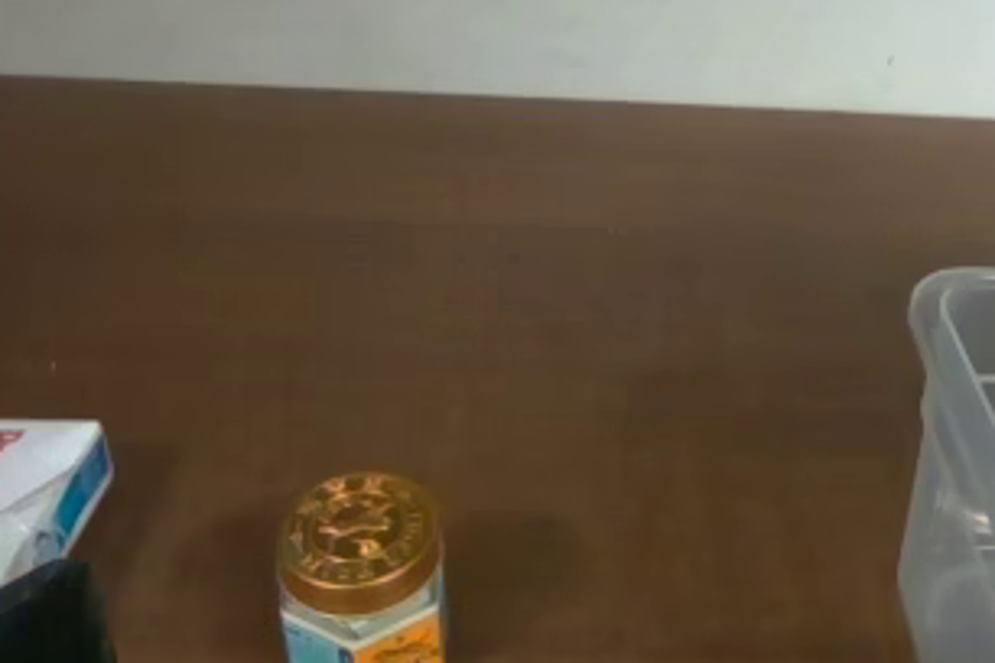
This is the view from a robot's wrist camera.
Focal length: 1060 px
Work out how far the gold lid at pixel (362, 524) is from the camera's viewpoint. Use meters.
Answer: It's about 0.262 meters away.
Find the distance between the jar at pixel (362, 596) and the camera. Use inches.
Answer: Roughly 9.9 inches from the viewpoint.
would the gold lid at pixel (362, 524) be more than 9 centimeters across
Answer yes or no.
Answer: No.
